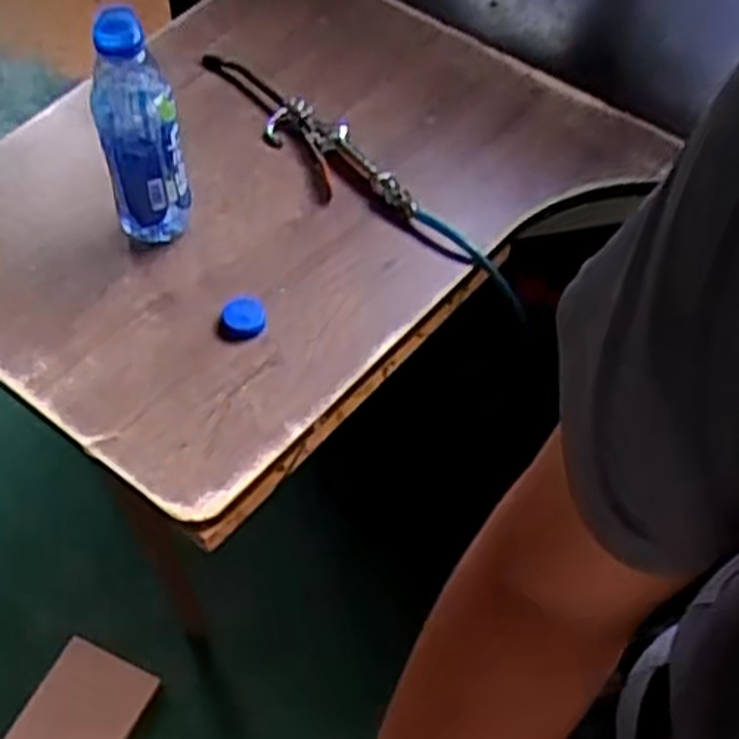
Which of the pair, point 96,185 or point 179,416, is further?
point 96,185

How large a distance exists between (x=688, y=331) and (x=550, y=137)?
734 millimetres

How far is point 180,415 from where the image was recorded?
79.0 centimetres

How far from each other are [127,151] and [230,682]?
818 millimetres

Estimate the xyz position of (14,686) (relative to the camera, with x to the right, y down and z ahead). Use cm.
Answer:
(-59.0, 52.2, 145.6)

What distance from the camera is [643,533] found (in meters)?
0.36

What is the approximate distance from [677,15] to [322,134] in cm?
43.1

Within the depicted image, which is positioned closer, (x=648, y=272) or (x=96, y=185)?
(x=648, y=272)

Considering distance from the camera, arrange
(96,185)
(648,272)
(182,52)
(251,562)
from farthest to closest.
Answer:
1. (251,562)
2. (182,52)
3. (96,185)
4. (648,272)

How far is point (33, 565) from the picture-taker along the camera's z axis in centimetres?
151.7

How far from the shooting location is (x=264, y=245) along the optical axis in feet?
3.02

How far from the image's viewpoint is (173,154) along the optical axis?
83.9cm

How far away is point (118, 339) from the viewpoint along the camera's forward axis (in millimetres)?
848

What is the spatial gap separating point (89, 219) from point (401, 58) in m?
0.35

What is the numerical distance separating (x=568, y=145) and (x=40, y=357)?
55.0 cm

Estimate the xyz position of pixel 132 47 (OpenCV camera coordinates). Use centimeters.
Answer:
(-18.6, -24.5, 76.7)

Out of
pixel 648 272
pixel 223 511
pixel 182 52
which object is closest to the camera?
pixel 648 272

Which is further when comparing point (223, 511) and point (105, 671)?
point (105, 671)

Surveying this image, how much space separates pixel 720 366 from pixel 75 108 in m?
0.80

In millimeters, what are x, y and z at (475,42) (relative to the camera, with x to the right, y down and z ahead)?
(104, -325, 1034)

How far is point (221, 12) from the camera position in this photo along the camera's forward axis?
1.07 meters

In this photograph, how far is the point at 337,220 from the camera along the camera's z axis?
93.5cm

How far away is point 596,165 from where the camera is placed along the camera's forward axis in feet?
3.20
